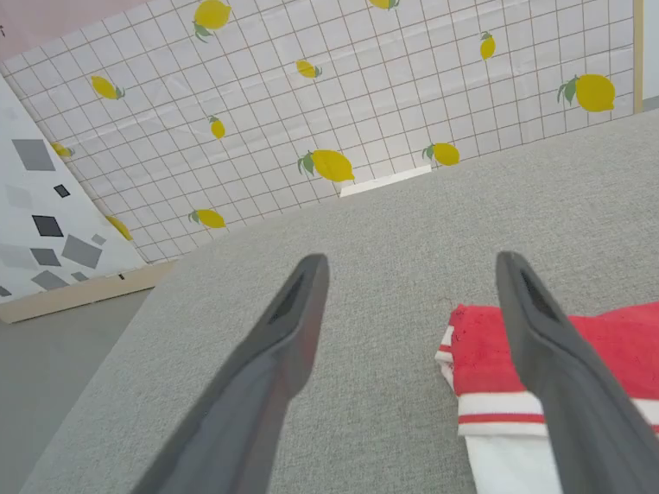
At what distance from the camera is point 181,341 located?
356mm

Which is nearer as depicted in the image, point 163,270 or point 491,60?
point 491,60

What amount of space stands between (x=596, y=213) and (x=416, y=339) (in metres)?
0.15

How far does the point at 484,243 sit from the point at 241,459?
0.26 meters

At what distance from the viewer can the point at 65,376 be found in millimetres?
1087

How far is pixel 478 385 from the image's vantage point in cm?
18.7

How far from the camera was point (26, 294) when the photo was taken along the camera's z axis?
4.309ft

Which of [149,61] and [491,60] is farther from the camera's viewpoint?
[149,61]

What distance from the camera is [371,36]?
2.625ft

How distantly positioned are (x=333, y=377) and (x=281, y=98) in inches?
29.70

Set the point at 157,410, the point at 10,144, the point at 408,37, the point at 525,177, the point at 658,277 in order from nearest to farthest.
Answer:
the point at 658,277
the point at 157,410
the point at 525,177
the point at 408,37
the point at 10,144

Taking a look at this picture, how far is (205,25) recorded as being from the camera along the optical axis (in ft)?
2.72

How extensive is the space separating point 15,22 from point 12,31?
0.070 feet

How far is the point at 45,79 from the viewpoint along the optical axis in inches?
36.52

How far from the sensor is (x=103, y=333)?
1.17m

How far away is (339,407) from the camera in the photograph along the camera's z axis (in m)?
0.24

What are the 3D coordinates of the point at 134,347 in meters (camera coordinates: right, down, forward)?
(-0.166, 0.086, 0.391)

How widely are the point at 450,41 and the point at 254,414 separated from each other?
86.9cm

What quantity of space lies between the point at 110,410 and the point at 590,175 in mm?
405

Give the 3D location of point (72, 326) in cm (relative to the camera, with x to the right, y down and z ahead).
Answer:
(-70.4, 21.7, 126.7)

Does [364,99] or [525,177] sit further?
[364,99]

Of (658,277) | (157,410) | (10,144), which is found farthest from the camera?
(10,144)

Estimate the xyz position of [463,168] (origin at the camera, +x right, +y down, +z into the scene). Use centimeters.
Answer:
(13.6, -8.0, 41.4)
